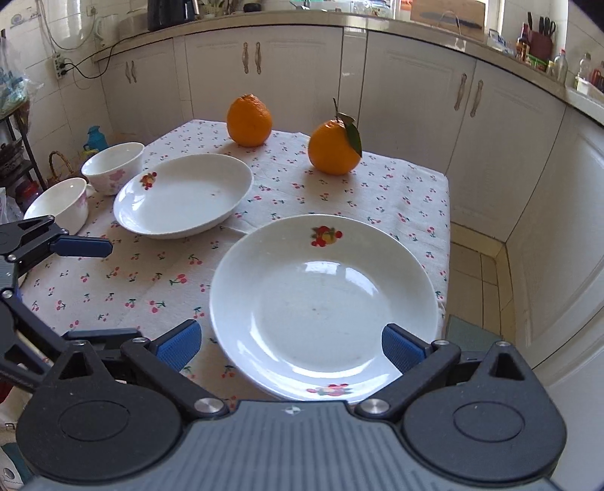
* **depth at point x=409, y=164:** 442mm
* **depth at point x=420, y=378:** 67mm
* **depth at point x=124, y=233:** 309mm
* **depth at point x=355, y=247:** 266mm
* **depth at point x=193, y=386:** 63mm
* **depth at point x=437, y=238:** 320mm
